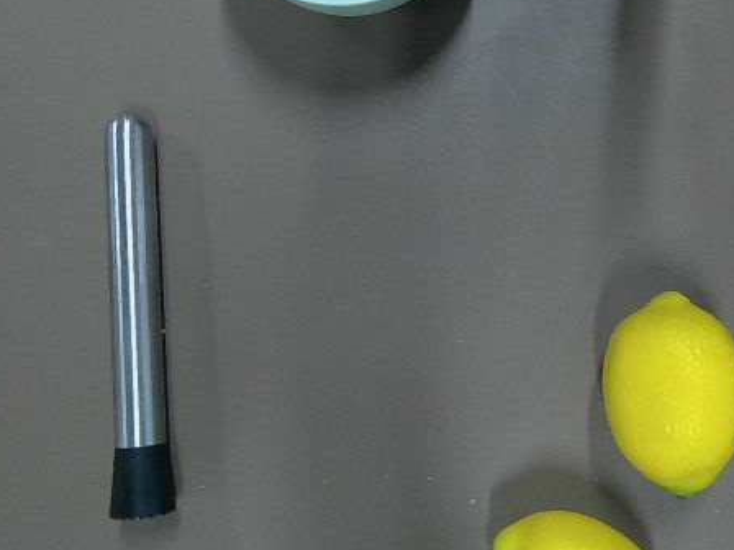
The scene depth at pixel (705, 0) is 38.6 cm.
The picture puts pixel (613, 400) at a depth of 33.9 cm.
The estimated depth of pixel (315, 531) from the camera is 39.6 cm.
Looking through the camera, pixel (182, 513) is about 40.7 cm away.
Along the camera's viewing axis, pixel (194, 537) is 40.5 cm out.
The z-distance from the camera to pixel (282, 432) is 40.2 cm.
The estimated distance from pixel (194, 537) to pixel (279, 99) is 23.7 cm.
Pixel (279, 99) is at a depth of 41.5 cm.
